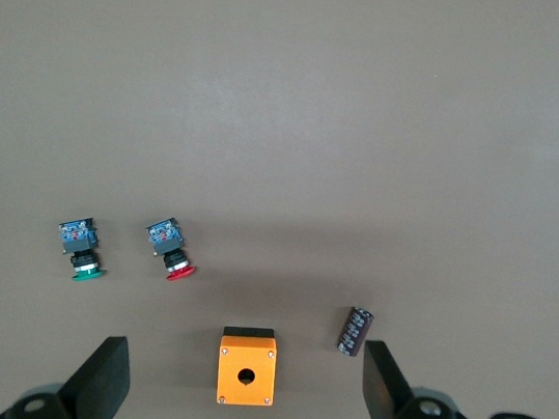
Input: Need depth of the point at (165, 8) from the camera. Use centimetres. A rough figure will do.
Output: Roughly 51 centimetres.
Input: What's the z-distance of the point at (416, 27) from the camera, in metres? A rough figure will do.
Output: Roughly 0.53 metres.
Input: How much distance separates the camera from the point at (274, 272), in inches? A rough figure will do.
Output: Roughly 22 inches.
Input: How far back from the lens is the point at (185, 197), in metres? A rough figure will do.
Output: Roughly 0.54 metres.
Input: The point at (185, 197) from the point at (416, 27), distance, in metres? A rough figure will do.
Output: Roughly 0.38 metres.
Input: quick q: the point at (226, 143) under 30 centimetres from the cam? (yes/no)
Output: No.
